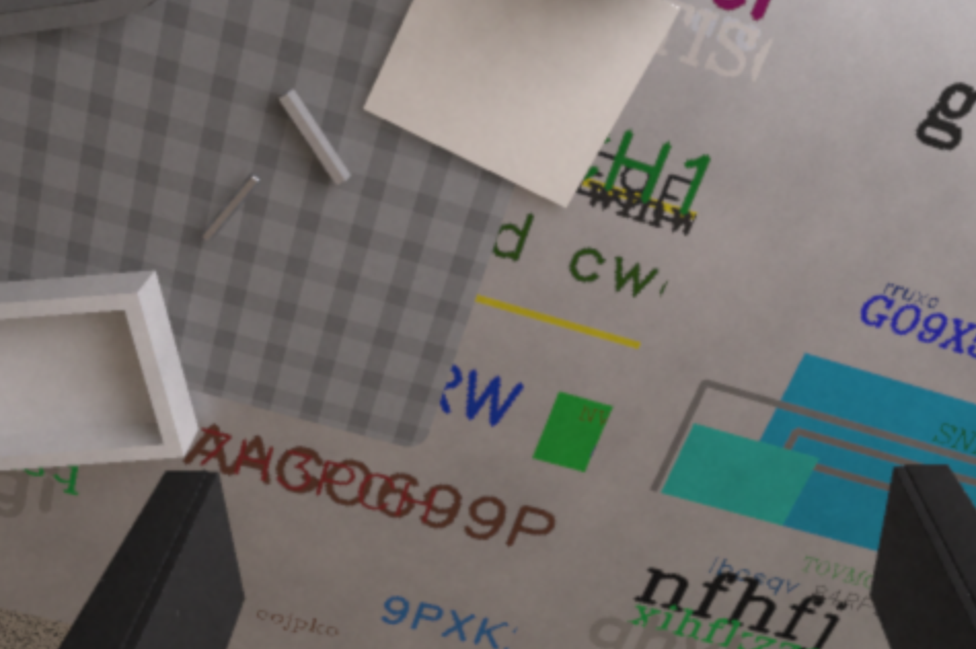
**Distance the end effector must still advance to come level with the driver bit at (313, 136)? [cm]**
27.1

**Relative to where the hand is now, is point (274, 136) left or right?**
left

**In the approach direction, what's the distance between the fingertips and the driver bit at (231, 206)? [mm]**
272

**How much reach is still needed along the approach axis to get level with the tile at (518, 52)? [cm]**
27.8

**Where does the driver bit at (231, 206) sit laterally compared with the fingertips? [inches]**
5.1 to the left

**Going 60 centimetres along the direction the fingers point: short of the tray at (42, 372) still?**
No

